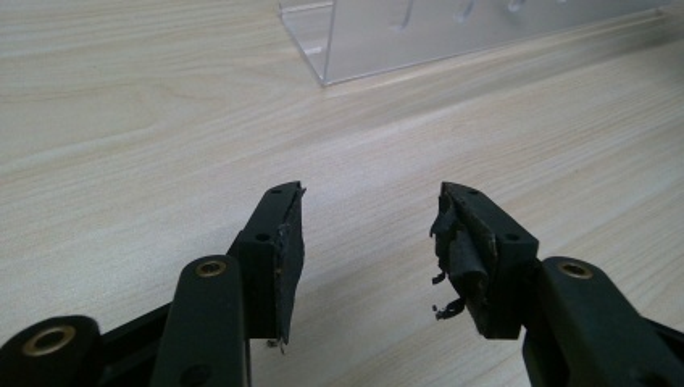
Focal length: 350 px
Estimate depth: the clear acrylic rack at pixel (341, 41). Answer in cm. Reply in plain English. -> Seen from the camera, the clear acrylic rack at pixel (341, 41) lies at a depth of 15.9 cm.
